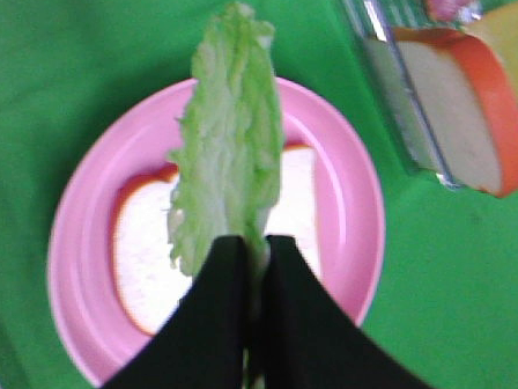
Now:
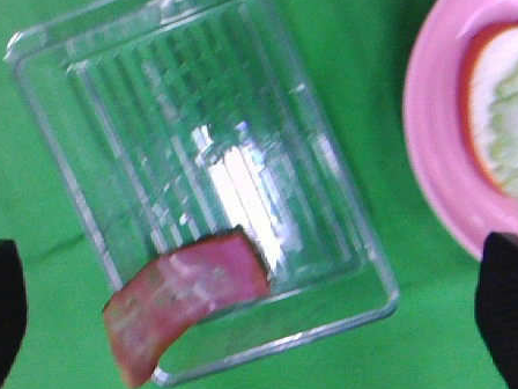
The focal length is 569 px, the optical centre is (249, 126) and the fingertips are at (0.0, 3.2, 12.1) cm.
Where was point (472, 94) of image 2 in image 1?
[117, 246]
